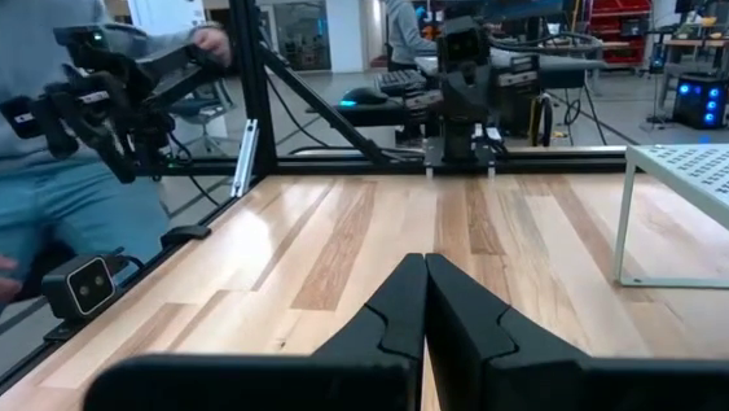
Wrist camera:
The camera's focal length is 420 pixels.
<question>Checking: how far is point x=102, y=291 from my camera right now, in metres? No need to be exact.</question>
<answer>0.43 metres.</answer>
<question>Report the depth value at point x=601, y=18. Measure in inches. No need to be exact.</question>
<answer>That's 168 inches.</answer>
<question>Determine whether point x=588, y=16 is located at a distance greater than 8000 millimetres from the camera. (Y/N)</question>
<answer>N</answer>
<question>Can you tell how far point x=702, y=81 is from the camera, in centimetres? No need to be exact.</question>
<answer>Roughly 377 centimetres.</answer>
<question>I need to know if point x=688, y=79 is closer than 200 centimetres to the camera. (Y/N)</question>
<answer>N</answer>
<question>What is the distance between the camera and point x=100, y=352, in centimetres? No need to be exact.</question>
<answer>Roughly 37 centimetres from the viewpoint.</answer>
